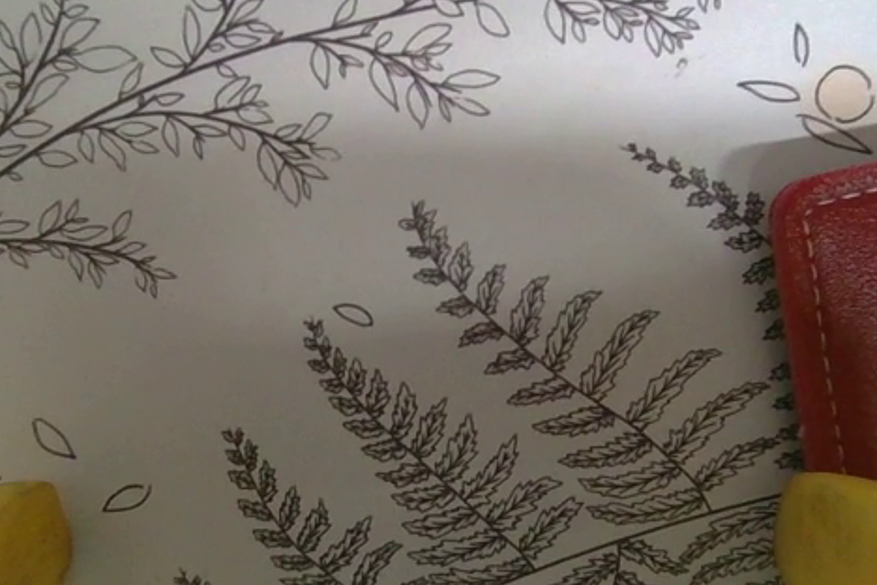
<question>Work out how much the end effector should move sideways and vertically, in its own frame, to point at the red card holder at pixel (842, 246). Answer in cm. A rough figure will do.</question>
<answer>5 right and 3 up</answer>
